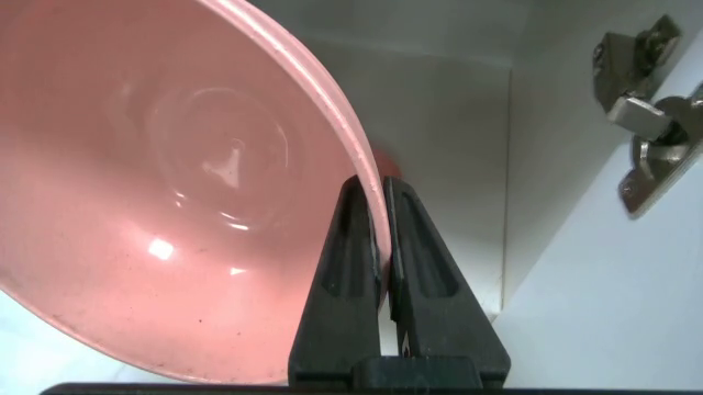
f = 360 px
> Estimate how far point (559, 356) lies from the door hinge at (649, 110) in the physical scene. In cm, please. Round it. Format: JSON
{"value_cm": 13}
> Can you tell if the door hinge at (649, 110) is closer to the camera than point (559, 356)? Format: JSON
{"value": true}
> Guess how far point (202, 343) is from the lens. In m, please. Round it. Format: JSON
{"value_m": 0.15}
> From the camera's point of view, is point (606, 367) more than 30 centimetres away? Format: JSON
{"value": false}
